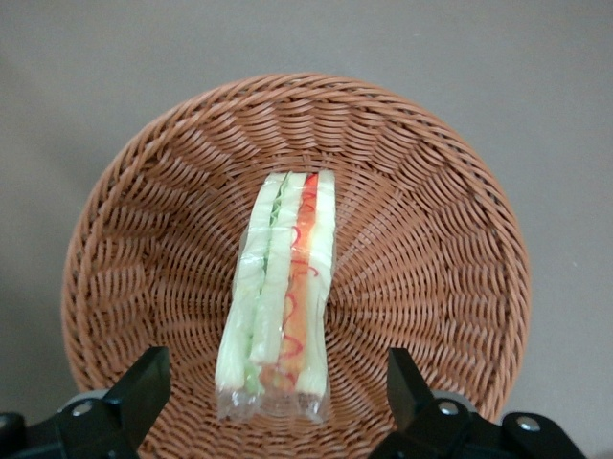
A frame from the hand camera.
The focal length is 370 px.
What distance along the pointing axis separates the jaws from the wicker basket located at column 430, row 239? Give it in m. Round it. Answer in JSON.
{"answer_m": 0.11}

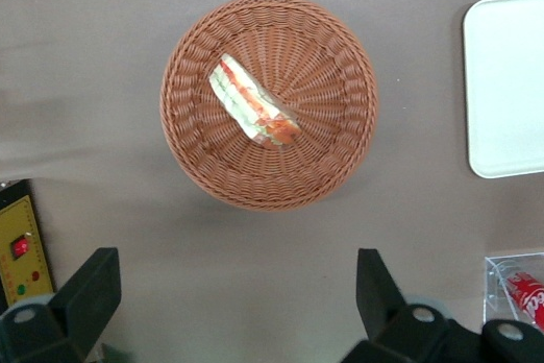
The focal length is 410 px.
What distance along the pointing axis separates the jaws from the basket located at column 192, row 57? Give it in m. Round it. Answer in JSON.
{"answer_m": 0.41}

